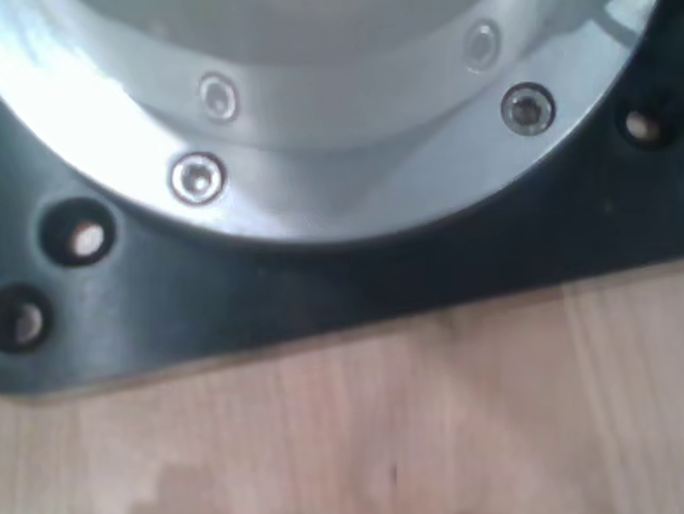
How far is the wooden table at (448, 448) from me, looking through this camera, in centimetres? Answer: 17.4cm
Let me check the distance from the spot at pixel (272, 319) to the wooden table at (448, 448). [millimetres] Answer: 36mm
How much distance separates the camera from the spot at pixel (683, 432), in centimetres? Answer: 17.2cm
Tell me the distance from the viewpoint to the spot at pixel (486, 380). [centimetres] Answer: 17.5cm
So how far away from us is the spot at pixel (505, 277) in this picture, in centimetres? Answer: 17.3cm
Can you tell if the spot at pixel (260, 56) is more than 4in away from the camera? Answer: Yes
